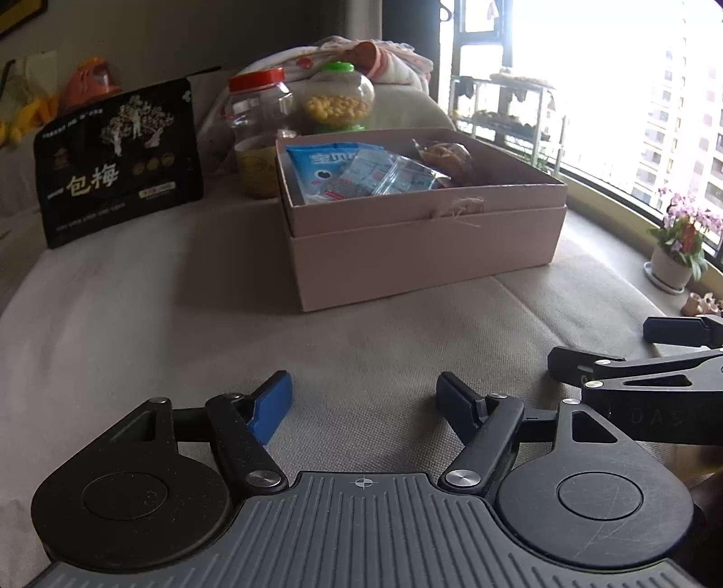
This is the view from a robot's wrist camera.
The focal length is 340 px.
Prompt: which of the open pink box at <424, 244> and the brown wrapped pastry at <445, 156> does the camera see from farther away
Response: brown wrapped pastry

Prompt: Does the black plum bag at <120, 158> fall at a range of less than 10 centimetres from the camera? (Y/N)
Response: N

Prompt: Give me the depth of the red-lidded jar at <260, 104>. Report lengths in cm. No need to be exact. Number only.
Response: 31

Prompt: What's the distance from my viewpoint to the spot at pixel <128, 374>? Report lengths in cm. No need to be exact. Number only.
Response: 16

